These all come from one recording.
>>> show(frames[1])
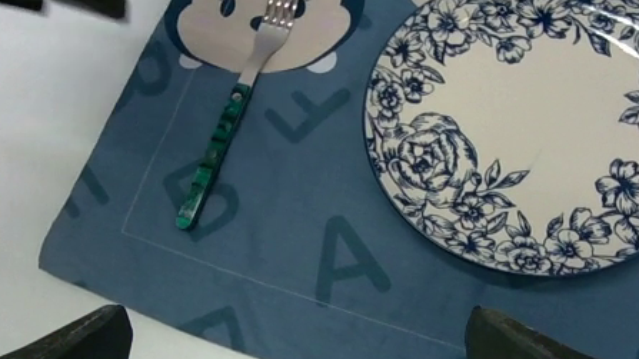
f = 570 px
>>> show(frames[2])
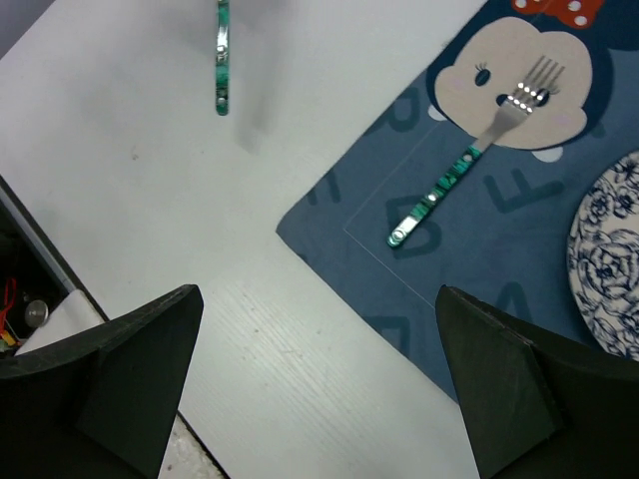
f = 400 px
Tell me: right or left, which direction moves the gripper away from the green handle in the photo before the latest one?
right

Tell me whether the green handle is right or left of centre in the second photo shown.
right

